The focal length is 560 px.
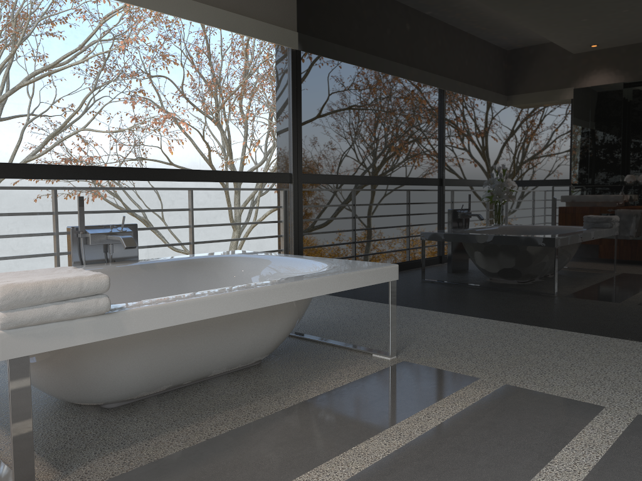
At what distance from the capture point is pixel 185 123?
1472cm

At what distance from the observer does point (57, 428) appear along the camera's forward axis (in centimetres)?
210

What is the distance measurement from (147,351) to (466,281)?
99.1 inches

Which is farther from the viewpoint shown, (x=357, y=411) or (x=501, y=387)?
(x=501, y=387)

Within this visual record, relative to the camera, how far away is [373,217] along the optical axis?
4.51 meters

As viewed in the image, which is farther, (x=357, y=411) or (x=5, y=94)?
(x=5, y=94)

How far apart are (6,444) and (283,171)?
763cm

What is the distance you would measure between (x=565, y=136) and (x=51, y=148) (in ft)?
48.2

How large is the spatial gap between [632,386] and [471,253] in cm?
158

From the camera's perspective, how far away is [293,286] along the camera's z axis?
93.7 inches

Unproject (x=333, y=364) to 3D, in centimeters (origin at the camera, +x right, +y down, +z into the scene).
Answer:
(7, 67, 287)

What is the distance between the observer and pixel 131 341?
2.08 m

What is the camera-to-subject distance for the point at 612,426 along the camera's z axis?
2.08m

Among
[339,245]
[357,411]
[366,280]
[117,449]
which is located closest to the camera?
[117,449]

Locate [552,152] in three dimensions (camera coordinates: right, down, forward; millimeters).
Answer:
(1471, -525, 3540)

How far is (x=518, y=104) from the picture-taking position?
3668 millimetres

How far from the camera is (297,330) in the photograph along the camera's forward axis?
142 inches

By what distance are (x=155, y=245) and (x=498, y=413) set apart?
5552mm

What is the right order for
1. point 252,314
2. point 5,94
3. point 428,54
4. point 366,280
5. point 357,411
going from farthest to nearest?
1. point 5,94
2. point 428,54
3. point 366,280
4. point 252,314
5. point 357,411

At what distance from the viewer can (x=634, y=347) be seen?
314 cm

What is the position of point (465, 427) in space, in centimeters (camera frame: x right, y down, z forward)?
(54, 72, 208)

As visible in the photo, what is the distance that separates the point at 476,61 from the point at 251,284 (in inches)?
98.1

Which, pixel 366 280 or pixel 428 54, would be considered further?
pixel 428 54
